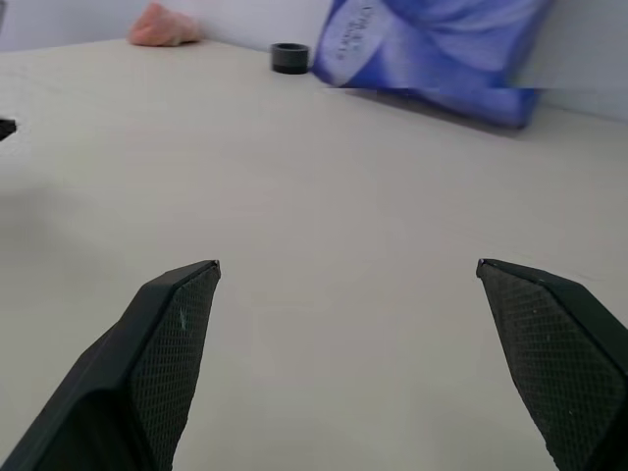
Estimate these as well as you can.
Determine whether pixel x=559, y=446 or pixel x=366, y=18 is closer to the camera.
Pixel x=559, y=446
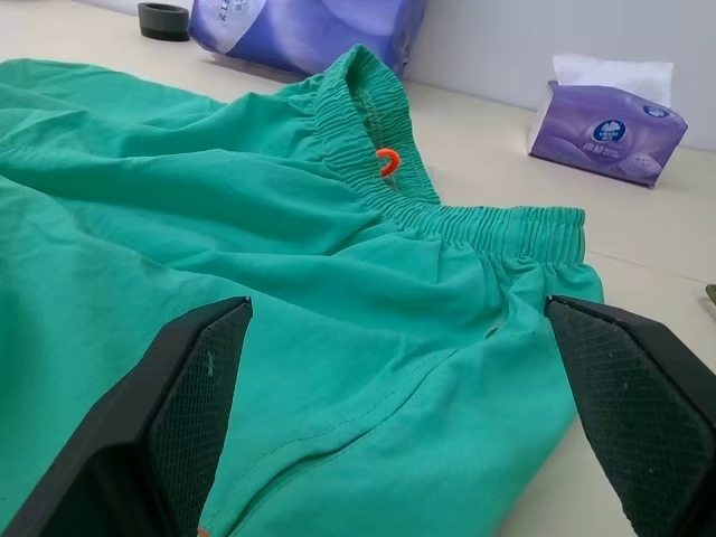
Determine whether pixel x=37, y=141 or pixel x=450, y=515 is closer to the camera.
Pixel x=450, y=515
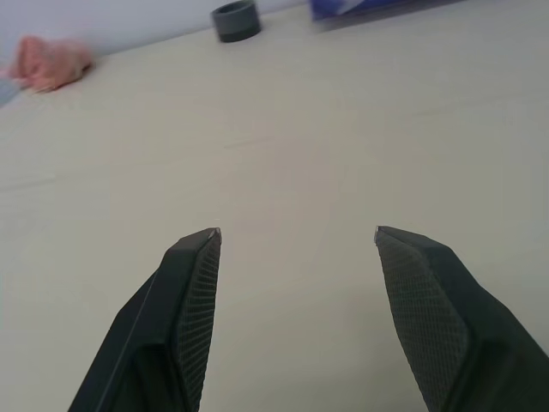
Determine whether pixel x=38, y=53 or pixel x=412, y=333 is closer to the camera.
Pixel x=412, y=333
